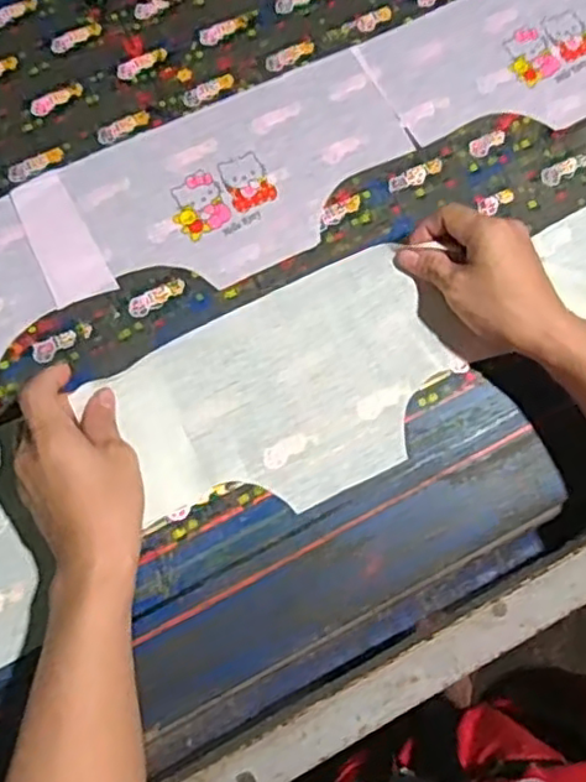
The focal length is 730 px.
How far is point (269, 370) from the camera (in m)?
0.516
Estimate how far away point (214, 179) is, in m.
0.583
